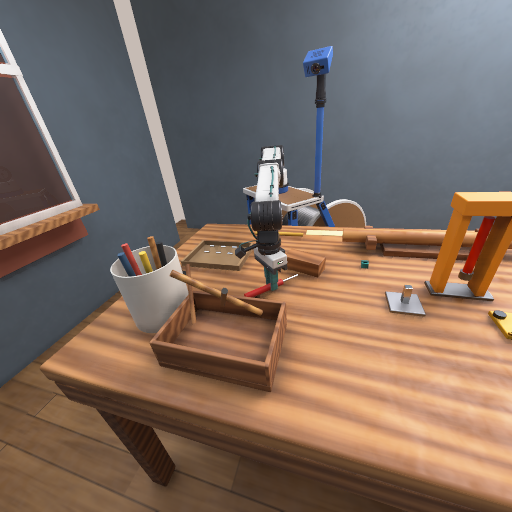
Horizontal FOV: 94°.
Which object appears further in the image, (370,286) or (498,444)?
(370,286)

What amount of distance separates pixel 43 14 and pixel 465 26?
2.843 metres

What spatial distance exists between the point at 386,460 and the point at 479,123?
2666mm

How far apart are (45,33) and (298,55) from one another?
5.943ft

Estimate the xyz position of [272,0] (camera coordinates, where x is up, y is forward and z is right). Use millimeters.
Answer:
(2075, 1915, 134)

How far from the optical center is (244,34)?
2.073 m

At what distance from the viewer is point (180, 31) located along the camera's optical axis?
2.193 meters

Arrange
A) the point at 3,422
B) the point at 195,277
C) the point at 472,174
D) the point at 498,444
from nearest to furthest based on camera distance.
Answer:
the point at 498,444
the point at 195,277
the point at 3,422
the point at 472,174

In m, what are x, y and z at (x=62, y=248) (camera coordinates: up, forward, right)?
(0.053, 1.654, -1.357)

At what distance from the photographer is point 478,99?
1.866 metres

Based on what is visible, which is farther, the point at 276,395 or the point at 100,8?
the point at 100,8

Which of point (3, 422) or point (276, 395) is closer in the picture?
point (276, 395)

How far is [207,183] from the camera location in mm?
2885

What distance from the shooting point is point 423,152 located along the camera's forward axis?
213.3cm

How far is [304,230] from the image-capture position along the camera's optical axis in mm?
1100

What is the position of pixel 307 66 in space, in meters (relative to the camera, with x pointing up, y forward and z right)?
(0.766, 0.953, 0.208)

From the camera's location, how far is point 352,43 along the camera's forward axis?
1.909m

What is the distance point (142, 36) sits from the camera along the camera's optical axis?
7.546 feet

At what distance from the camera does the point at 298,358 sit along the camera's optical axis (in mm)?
520

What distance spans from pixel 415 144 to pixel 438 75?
19.51 inches

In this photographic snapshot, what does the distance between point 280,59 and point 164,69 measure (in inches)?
46.96

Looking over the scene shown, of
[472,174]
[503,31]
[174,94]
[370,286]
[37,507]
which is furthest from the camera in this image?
[174,94]

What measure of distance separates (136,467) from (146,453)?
319 millimetres
